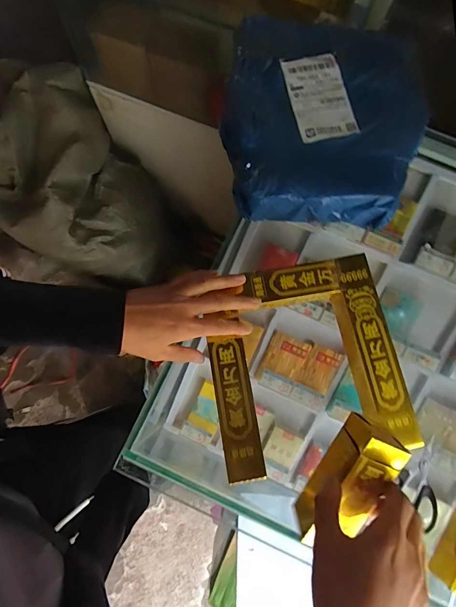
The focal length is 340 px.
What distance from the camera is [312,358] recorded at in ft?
1.854

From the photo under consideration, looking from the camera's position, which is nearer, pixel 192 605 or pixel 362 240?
pixel 362 240

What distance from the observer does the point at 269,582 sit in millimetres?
577

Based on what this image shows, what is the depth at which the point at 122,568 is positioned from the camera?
1111 mm

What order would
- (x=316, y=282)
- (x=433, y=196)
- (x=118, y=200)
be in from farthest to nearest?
1. (x=118, y=200)
2. (x=433, y=196)
3. (x=316, y=282)

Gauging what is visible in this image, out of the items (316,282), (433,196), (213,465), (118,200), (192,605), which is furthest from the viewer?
(192,605)

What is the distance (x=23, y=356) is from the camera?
125.7 centimetres

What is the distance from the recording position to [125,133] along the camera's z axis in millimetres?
975

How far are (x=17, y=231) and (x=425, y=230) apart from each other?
0.931 metres

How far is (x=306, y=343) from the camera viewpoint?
1.875 ft

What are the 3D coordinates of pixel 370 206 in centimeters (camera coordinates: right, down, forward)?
(17.5, -11.9, 41.4)

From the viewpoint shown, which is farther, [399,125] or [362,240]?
[362,240]

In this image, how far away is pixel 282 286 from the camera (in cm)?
41.0

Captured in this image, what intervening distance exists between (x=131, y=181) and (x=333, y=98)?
730mm

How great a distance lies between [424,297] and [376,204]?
21.2cm

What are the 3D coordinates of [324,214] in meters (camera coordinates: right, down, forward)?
(0.124, -0.115, 0.433)

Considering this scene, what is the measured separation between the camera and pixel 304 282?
1.348 feet

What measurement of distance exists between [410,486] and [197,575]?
1044mm

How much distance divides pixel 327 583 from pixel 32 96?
1084 mm

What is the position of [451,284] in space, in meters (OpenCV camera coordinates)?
(0.347, -0.029, 0.521)

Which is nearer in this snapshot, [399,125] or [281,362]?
[399,125]

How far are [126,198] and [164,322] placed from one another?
742 millimetres

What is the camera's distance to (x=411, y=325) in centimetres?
53.5
